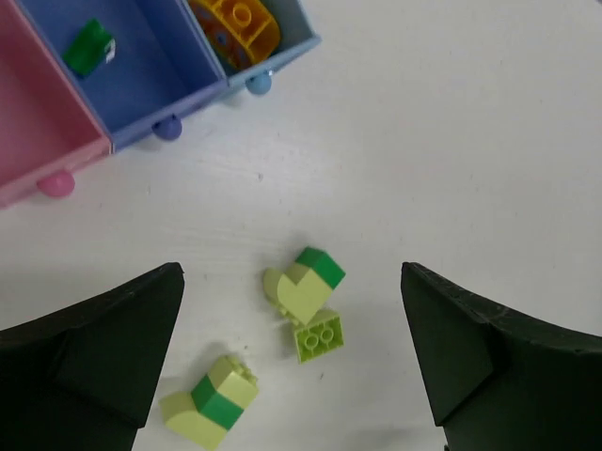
- Compared with the lime brick located at (319, 334), is the pink bin located at (38, 123) further right or left in the photo? Answer in JSON.
- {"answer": "left"}
- Determine whether the lime brick located at (319, 334) is down or up from the pink bin located at (38, 123) in the image. Answer in JSON.
- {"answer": "down"}
- i'm wondering: would 7 inches forward leave the fingertips short of the pink bin located at (38, 123)? Answer in JSON.
- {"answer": false}
